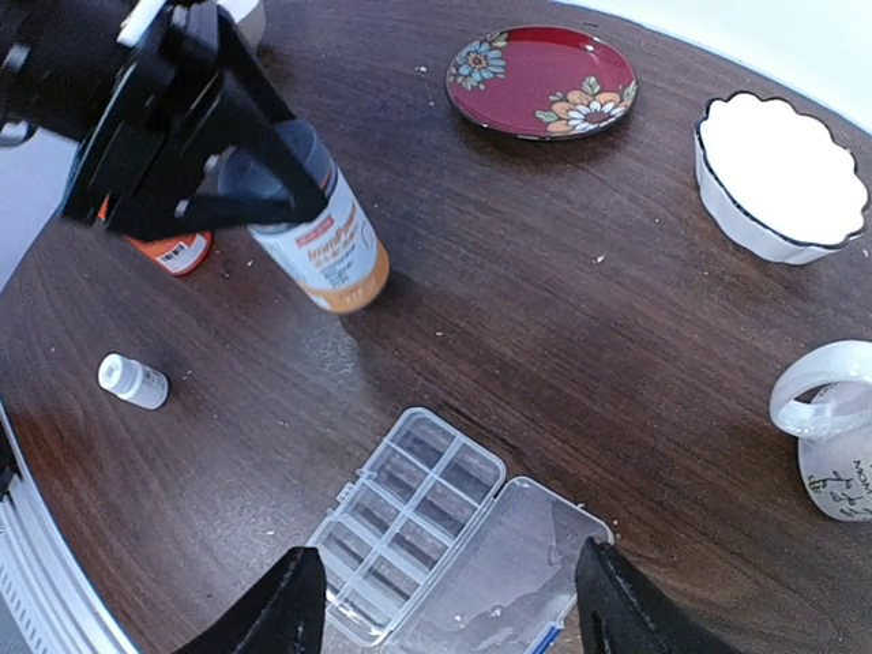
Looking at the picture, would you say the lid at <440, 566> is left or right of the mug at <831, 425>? left
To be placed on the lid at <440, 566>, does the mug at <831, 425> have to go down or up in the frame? down
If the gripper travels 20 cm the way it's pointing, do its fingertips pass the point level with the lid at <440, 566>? yes
